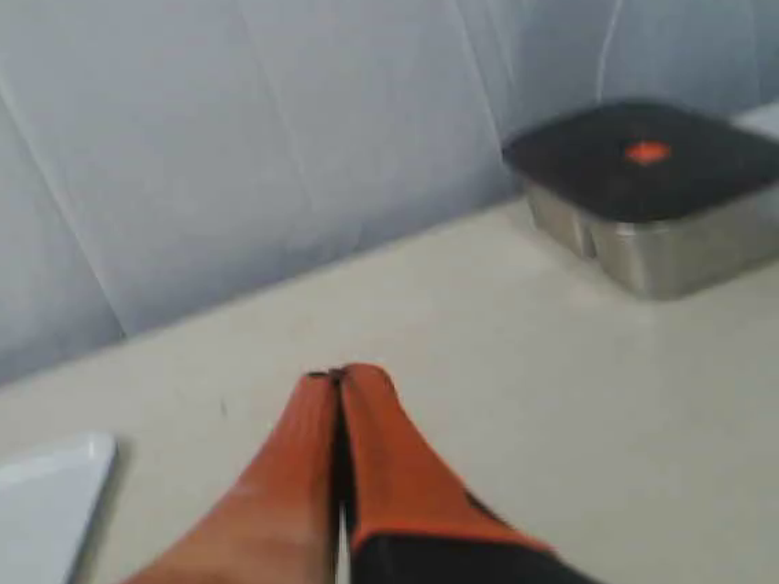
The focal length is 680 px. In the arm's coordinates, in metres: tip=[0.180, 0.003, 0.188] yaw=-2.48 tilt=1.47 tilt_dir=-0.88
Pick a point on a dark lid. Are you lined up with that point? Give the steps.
Dark lid: pixel (649, 191)
Spot straight below the gripper: below the picture
Offset right in the picture ~ 0.189 m
Offset up in the picture ~ 0.363 m
Picture right, in the arm's axes = (cos(yaw), sin(yaw)) = (cos(-2.48), sin(-2.48)) = (-0.789, -0.614)
Picture up, in the arm's axes = (-sin(yaw), cos(yaw)) = (0.614, -0.789)
Move = offset right * picture right + offset up * picture up = 0.189 * (-0.789, -0.614) + 0.363 * (0.614, -0.789) = (0.074, -0.402) m
New position = tip + move = (0.180, 0.003) + (0.074, -0.402) = (0.254, -0.399) m
Length of the move = sqrt(0.074**2 + (-0.402)**2) = 0.409 m
Lined up (within 0.02 m)? 0.409 >= 0.02, so no
